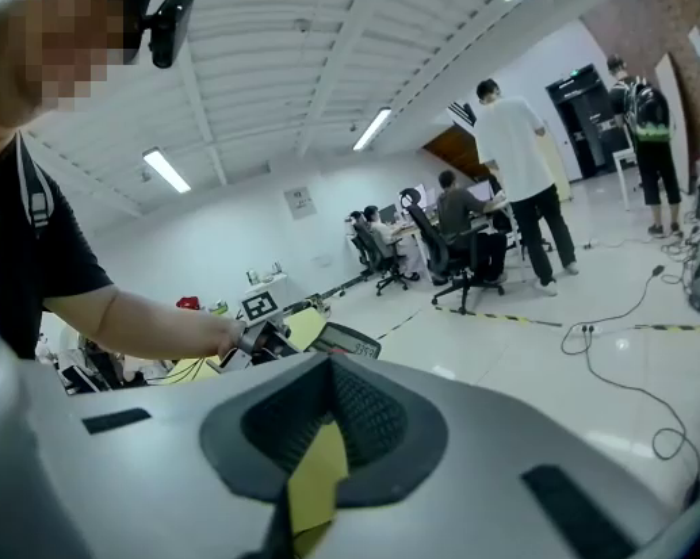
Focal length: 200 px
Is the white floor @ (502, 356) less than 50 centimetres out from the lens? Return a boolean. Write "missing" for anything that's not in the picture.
False

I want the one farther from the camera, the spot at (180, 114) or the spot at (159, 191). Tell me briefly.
Looks like the spot at (159, 191).

